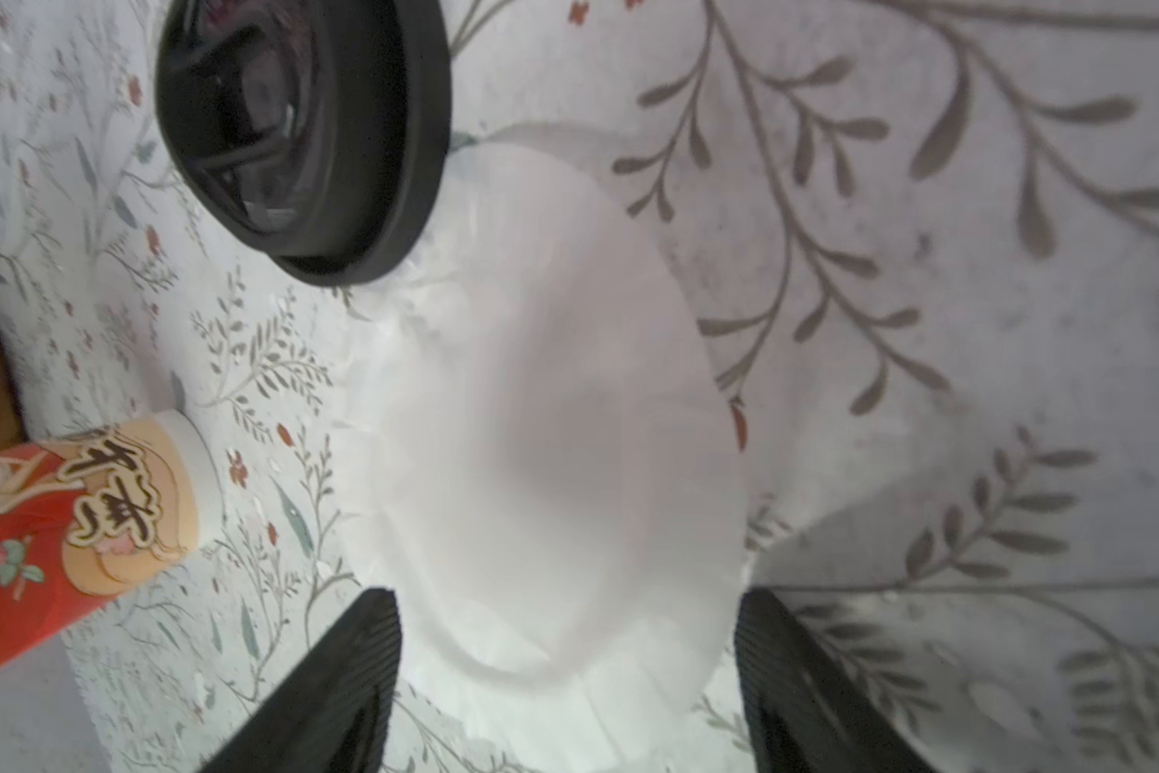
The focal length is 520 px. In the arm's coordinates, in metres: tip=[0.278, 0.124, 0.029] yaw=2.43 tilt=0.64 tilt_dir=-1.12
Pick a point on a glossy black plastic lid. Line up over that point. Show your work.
Glossy black plastic lid: at (301, 72)
Where the gripper would land: (607, 580)
Error right in the image ≈ -0.070 m
Error up in the image ≈ 0.095 m
Image right, in the arm's axes = (cos(yaw), sin(yaw)) = (cos(2.43), sin(2.43)) = (-0.757, 0.653)
Image up, in the arm's axes = (-sin(yaw), cos(yaw)) = (-0.653, -0.757)
Move = error right * image right + error up * image up = -0.070 * (-0.757, 0.653) + 0.095 * (-0.653, -0.757) = (-0.009, -0.118) m
Goal = tip + move = (0.278, 0.124) + (-0.009, -0.118) = (0.269, 0.006) m
Distance to move = sqrt((-0.009)^2 + (-0.118)^2) = 0.118 m
Already lined up (within 0.02 m)? 0.118 >= 0.02, so no
